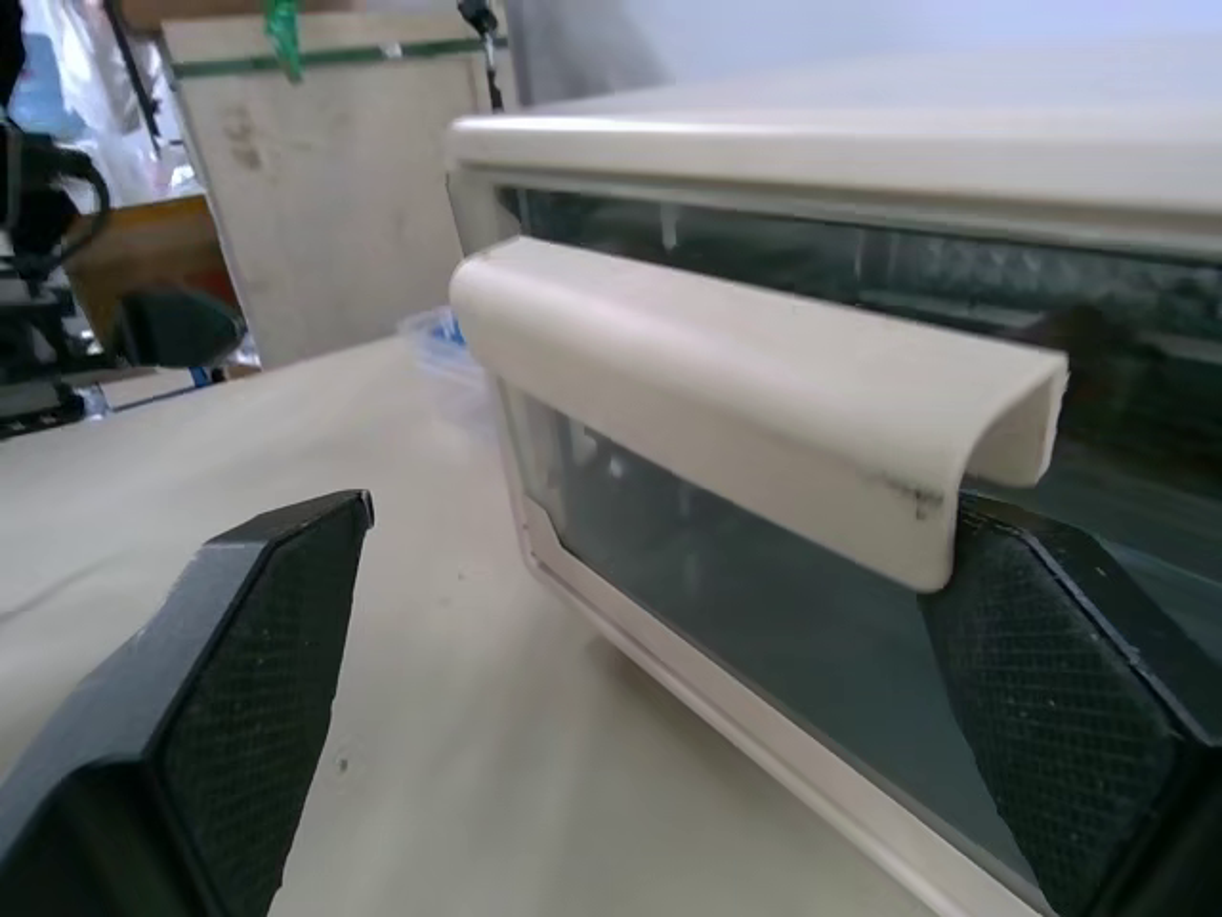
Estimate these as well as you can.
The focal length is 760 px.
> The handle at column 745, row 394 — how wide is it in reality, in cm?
3.5 cm
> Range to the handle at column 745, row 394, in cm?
10.1 cm
